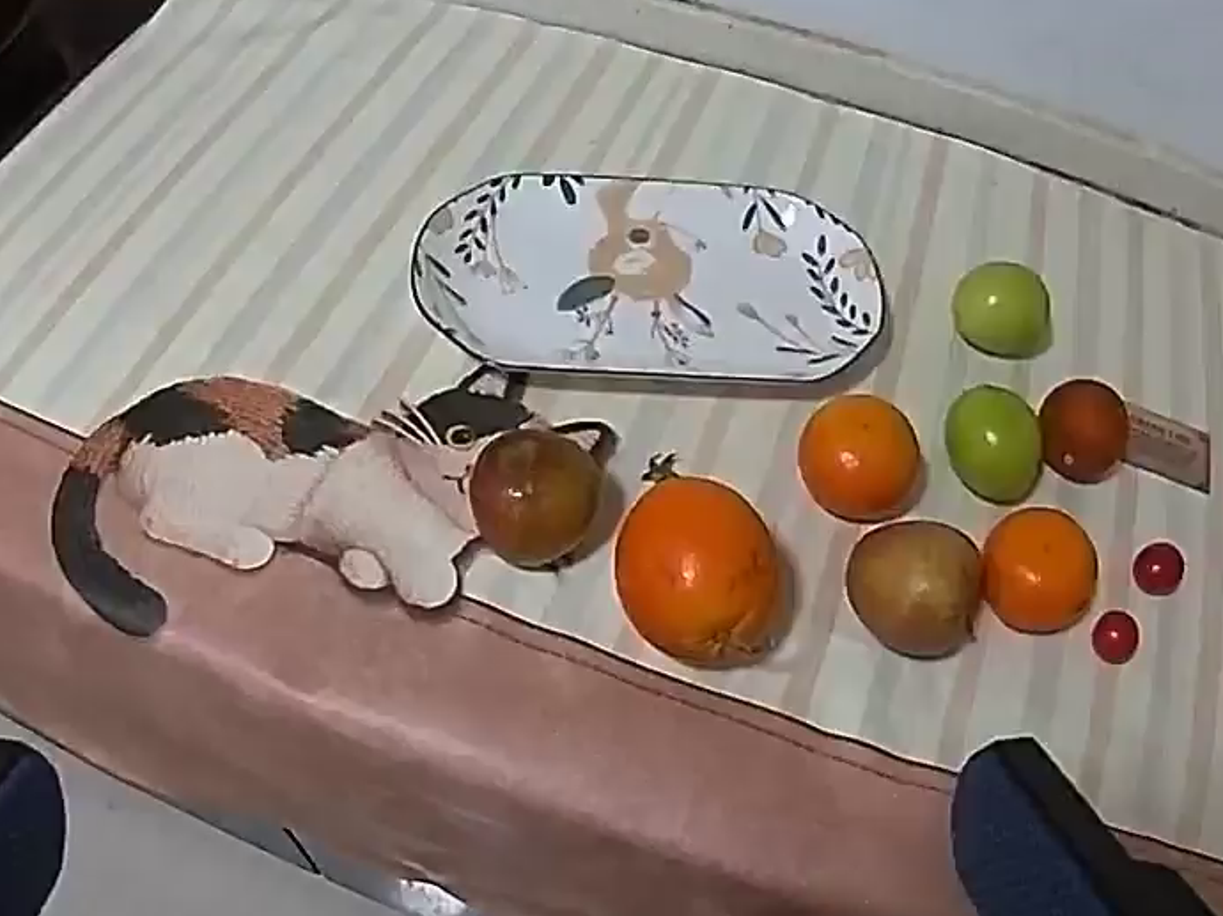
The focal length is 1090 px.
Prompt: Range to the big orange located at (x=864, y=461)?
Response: about 53 cm

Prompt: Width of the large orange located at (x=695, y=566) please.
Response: about 8 cm

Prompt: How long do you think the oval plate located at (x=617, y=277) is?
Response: about 28 cm

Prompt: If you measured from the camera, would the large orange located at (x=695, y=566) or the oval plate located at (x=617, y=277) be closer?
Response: the large orange

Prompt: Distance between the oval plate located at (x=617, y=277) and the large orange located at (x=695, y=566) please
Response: about 23 cm

